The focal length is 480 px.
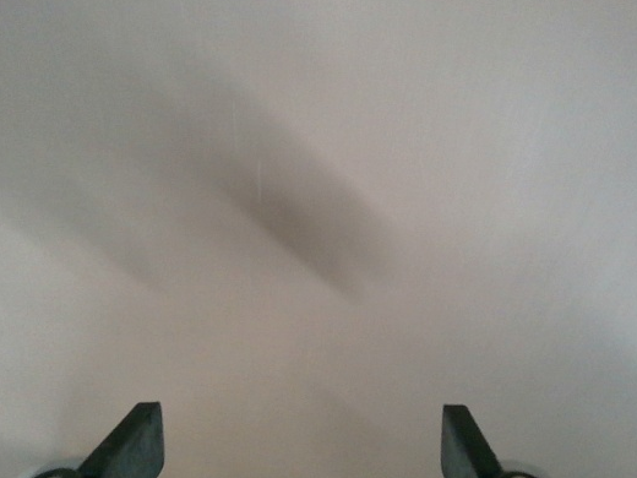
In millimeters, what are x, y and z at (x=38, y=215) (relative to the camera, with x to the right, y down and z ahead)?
(-137, -12, 235)

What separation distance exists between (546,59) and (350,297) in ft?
0.44

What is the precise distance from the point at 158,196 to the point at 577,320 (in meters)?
0.21

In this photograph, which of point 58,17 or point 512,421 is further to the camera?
point 512,421

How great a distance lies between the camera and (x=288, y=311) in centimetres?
24.0

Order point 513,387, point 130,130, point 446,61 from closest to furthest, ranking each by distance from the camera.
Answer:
point 446,61 < point 130,130 < point 513,387

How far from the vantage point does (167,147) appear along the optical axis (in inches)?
8.56

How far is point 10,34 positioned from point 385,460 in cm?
27.9

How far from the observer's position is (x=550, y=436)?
25.0 centimetres

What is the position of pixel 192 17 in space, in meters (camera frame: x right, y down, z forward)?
(-0.052, -0.091, 0.198)

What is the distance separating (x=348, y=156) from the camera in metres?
0.21

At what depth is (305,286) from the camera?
23.4 centimetres

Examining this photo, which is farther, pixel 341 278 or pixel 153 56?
pixel 341 278

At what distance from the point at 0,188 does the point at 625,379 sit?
324 millimetres

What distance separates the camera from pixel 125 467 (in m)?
0.12

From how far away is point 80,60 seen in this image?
209mm

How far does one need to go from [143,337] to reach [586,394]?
0.23 m

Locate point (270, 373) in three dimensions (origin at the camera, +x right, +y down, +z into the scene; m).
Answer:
(-0.026, 0.072, 0.253)

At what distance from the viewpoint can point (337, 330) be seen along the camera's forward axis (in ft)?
0.79

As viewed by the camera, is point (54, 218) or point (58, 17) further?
point (54, 218)

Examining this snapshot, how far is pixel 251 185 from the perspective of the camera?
22.0cm

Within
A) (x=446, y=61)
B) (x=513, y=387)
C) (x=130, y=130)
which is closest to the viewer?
(x=446, y=61)

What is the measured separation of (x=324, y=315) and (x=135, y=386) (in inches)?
4.59
